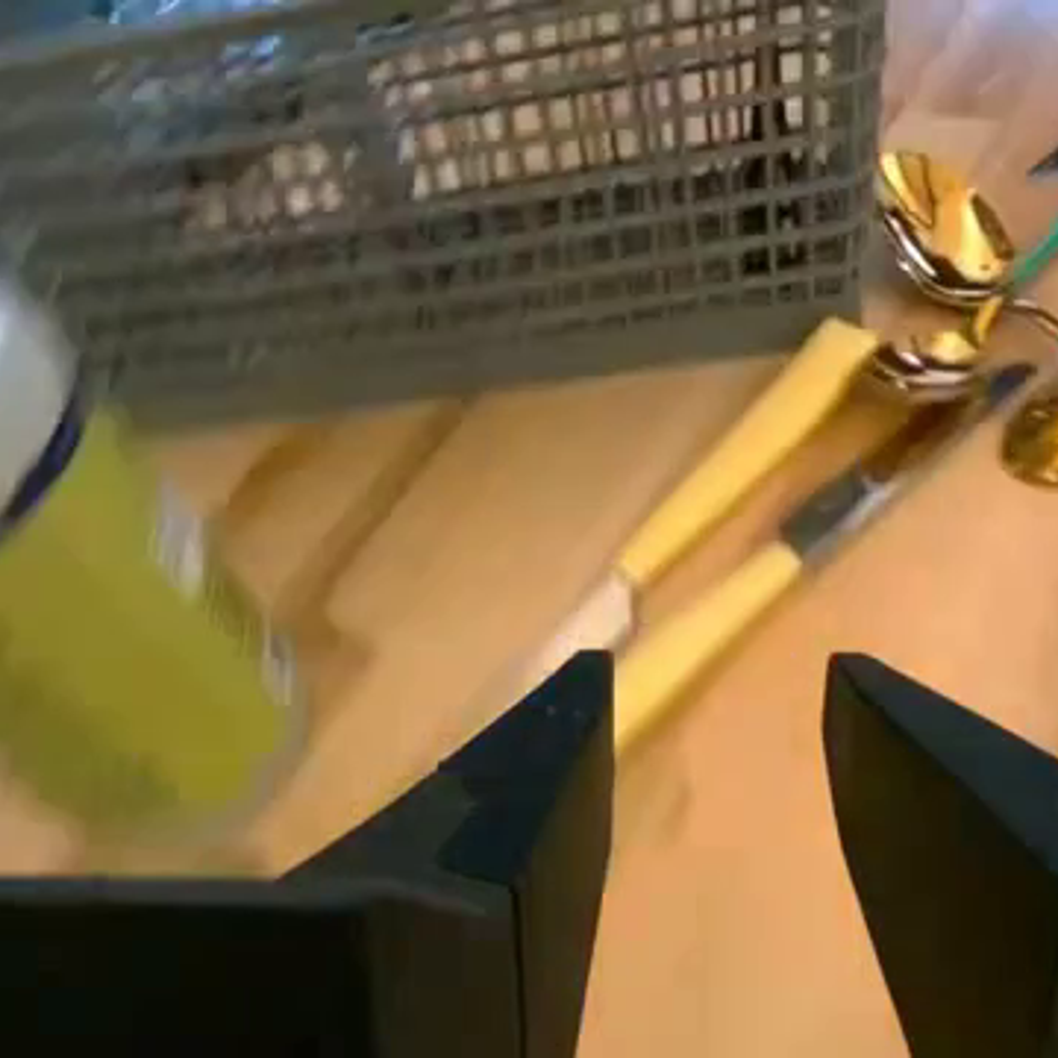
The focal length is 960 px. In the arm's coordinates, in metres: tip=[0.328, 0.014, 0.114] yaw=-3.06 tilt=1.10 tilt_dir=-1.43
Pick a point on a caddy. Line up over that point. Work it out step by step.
Caddy: at (339, 174)
Where the gripper would land: (733, 1024)
Gap right in the image ≈ -0.092 m
Gap up in the image ≈ 0.202 m
Image right, in the arm's axes = (cos(yaw), sin(yaw)) = (cos(-3.06), sin(-3.06)) = (-0.997, -0.082)
Image up, in the arm's axes = (-sin(yaw), cos(yaw)) = (0.082, -0.997)
Move = gap right × image right + gap up × image up = -0.092 × (-0.997, -0.082) + 0.202 × (0.082, -0.997) = (0.108, -0.194) m
New position = tip + move = (0.328, 0.014) + (0.108, -0.194) = (0.436, -0.180) m
Length of the move = √(0.108² + (-0.194)²) = 0.222 m
Lined up before moving (within 0.02 m)? 0.222 ≥ 0.02, so no
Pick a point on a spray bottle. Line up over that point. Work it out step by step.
Spray bottle: at (48, 592)
Where the gripper would land: (733, 1024)
Gap right in the image ≈ -0.115 m
Gap up in the image ≈ 0.049 m
Image right, in the arm's axes = (cos(yaw), sin(yaw)) = (cos(-3.06), sin(-3.06)) = (-0.997, -0.082)
Image up, in the arm's axes = (-sin(yaw), cos(yaw)) = (0.082, -0.997)
Move = gap right × image right + gap up × image up = -0.115 × (-0.997, -0.082) + 0.049 × (0.082, -0.997) = (0.119, -0.039) m
New position = tip + move = (0.328, 0.014) + (0.119, -0.039) = (0.447, -0.025) m
Length of the move = √(0.119² + (-0.039)²) = 0.125 m
Lined up before moving (within 0.02 m)? 0.125 ≥ 0.02, so no
